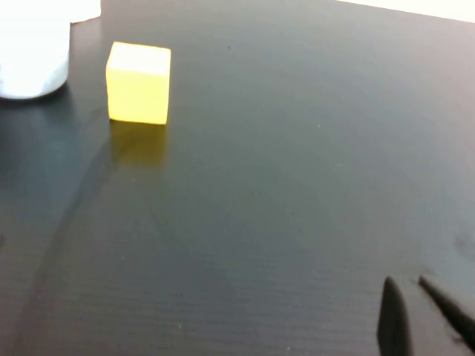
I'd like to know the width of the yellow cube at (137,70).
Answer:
That'd be about 32 mm.
